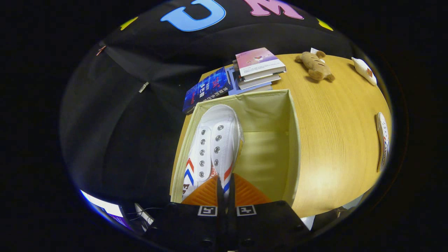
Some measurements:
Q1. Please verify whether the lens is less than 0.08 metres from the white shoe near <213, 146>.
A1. no

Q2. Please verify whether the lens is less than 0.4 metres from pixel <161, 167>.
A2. no

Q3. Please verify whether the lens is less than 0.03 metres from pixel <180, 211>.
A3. no

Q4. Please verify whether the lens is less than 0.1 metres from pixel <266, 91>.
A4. no

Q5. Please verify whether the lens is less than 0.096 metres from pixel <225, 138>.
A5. no

